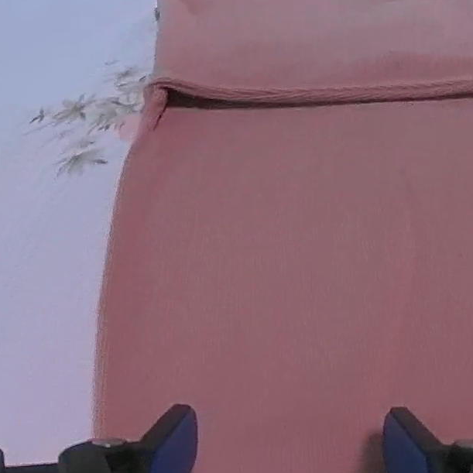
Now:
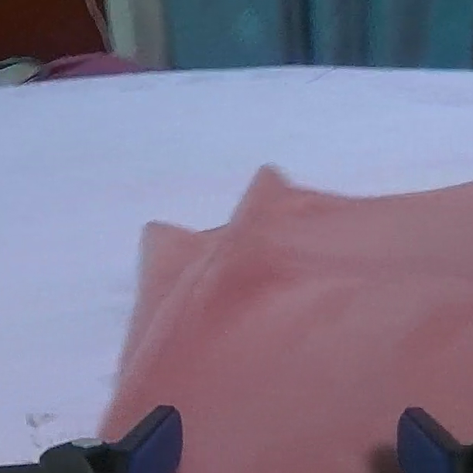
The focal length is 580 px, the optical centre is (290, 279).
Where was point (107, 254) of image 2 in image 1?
[130, 10]
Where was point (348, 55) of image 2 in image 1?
out of view
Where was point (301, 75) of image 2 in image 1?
out of view
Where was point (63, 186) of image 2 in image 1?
out of view
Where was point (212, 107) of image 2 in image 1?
out of view
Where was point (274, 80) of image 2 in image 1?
out of view
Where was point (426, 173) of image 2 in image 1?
out of view
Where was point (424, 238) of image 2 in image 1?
out of view
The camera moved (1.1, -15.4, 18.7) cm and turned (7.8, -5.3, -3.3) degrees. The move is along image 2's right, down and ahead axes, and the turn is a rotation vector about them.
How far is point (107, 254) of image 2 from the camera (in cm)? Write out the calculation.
Match in image 1: (130, 10)
Lens distortion: too large to triangulate
Depth by eye ~ 27.5 cm
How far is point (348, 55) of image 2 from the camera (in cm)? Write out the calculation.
Match in image 1: out of view, so can't triangulate
Depth by eye ~ 123.6 cm
